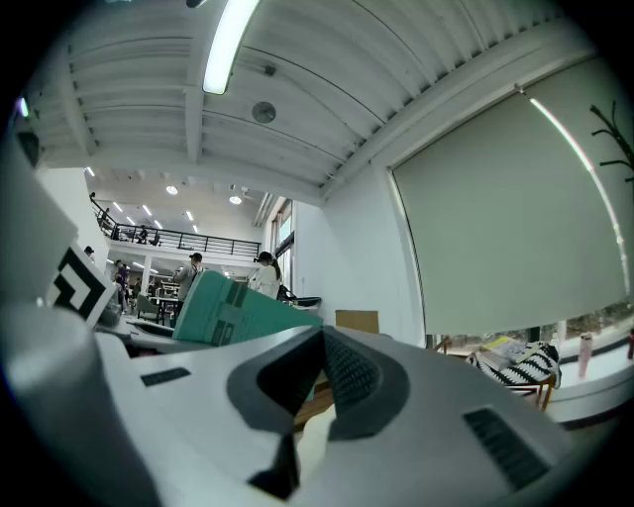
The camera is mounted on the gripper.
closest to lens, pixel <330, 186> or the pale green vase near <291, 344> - Not found
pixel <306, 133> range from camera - 1.4 metres
